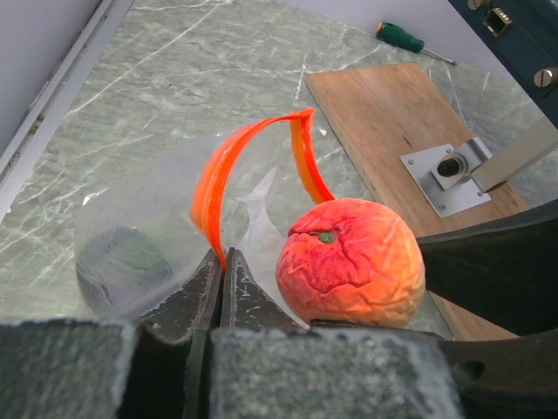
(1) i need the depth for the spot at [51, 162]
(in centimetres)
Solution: 39.7cm
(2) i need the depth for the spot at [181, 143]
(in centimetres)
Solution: 45.9cm
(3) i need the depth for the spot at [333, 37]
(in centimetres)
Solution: 65.1cm
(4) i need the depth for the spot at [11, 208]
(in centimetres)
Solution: 36.1cm
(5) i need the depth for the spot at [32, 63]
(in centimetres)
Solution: 43.9cm
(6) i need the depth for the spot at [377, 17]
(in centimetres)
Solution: 67.0cm
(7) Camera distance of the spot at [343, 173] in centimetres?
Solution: 51.0cm
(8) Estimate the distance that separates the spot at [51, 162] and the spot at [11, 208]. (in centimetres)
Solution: 6.5cm
